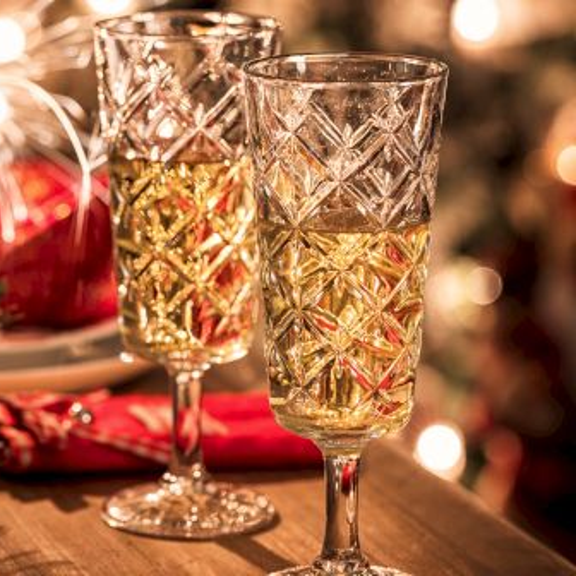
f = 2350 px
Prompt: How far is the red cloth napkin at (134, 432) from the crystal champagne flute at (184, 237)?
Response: 4.0in

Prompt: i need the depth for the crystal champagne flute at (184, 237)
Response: 33.6in

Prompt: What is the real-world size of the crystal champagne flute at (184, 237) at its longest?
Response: 7.4in

